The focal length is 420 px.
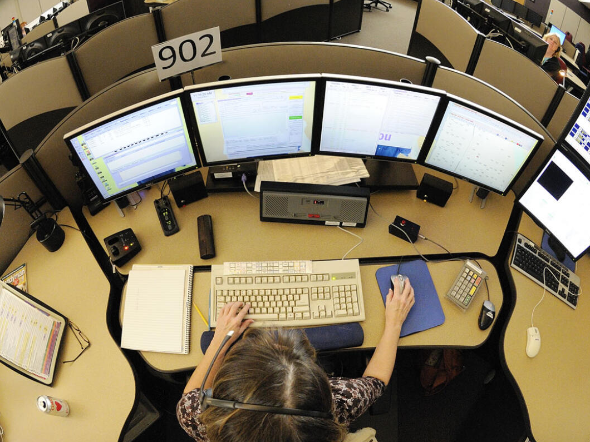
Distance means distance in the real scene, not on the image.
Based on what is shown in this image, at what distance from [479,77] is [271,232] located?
1.71 m

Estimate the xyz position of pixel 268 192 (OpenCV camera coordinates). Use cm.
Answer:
(-11, -12, 169)

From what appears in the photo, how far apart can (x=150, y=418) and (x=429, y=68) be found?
194cm

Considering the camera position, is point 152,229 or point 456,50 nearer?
point 152,229

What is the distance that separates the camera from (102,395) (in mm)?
1341

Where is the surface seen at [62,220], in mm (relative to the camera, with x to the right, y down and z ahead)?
(-988, -2, 1764)

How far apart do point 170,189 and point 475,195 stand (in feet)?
4.43

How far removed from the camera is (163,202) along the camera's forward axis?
1754mm

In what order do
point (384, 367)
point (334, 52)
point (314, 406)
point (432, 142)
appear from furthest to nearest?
point (334, 52) → point (432, 142) → point (384, 367) → point (314, 406)

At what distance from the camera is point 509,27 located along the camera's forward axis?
2.57 m

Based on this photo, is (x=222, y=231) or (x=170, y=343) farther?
(x=222, y=231)

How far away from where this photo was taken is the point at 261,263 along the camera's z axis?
61.8 inches

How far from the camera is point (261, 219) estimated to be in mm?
1757

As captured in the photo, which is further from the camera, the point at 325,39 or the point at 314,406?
the point at 325,39

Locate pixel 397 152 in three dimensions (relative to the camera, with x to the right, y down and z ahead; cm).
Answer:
(43, -29, 176)

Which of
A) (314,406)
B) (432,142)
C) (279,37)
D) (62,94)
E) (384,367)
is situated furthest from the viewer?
(279,37)

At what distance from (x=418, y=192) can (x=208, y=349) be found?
3.62 feet

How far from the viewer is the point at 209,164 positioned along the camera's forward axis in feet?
5.76

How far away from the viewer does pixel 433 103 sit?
1555 mm

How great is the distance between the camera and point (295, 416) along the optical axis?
0.94m

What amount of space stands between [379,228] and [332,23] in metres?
3.44

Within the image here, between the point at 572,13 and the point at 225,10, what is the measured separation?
3380mm

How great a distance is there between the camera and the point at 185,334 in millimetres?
1434
